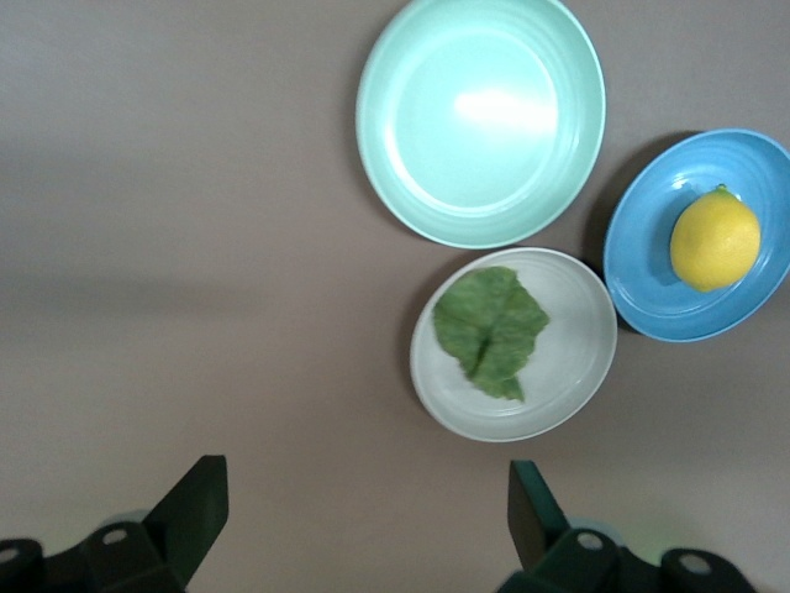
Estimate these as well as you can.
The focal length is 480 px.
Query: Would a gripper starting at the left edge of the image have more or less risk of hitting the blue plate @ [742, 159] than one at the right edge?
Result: less
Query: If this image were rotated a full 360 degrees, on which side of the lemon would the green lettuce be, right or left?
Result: left
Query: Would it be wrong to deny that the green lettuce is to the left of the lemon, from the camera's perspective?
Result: yes
